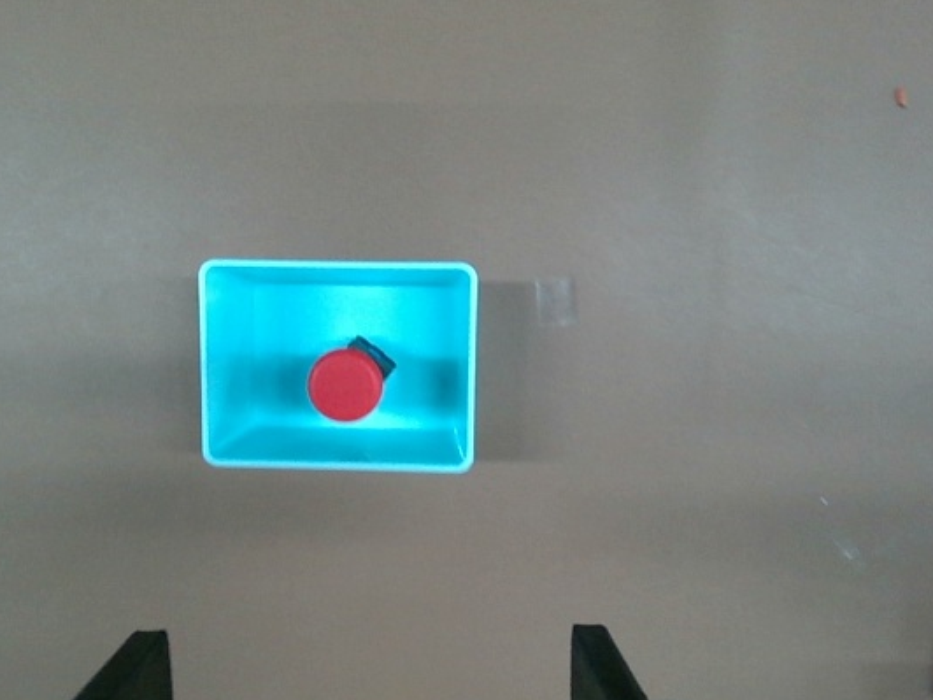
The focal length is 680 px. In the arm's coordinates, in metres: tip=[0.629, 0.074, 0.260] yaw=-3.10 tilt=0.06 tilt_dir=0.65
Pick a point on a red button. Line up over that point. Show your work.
Red button: at (344, 386)
Going straight down, the gripper lands at: (420, 444)
Error right in the image ≈ -0.036 m
Error up in the image ≈ 0.040 m
Image right, in the arm's axes = (cos(yaw), sin(yaw)) = (cos(-3.10), sin(-3.10)) = (-0.999, -0.042)
Image up, in the arm's axes = (-sin(yaw), cos(yaw)) = (0.042, -0.999)
Move = error right · image right + error up · image up = -0.036 · (-0.999, -0.042) + 0.040 · (0.042, -0.999) = (0.038, -0.038) m
Target = tip + move = (0.629, 0.074) + (0.038, -0.038) = (0.667, 0.036) m
Distance to move = √(0.038² + (-0.038)²) = 0.054 m
Lined up to begin with (within 0.02 m)? 0.054 ≥ 0.02, so no
